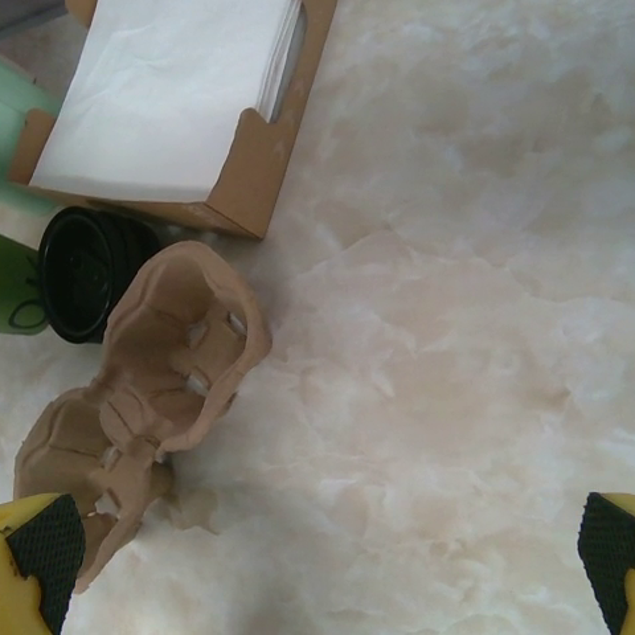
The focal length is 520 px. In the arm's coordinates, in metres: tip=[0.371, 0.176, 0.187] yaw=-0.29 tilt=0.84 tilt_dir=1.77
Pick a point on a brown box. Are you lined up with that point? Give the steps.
Brown box: pixel (240, 204)
Spot straight below the gripper: (503, 484)
Gap right in the image ≈ -0.130 m
Gap up in the image ≈ 0.159 m
Image right, in the arm's axes = (cos(yaw), sin(yaw)) = (cos(-0.29), sin(-0.29)) = (0.958, -0.286)
Image up, in the arm's axes = (-sin(yaw), cos(yaw)) = (0.286, 0.958)
Move = gap right · image right + gap up · image up = -0.130 · (0.958, -0.286) + 0.159 · (0.286, 0.958) = (-0.079, 0.190) m
Target = tip + move = (0.371, 0.176) + (-0.079, 0.190) = (0.292, 0.366) m
Length of the move = √((-0.079)² + 0.190²) = 0.206 m
Lined up (within 0.02 m)? 0.206 ≥ 0.02, so no
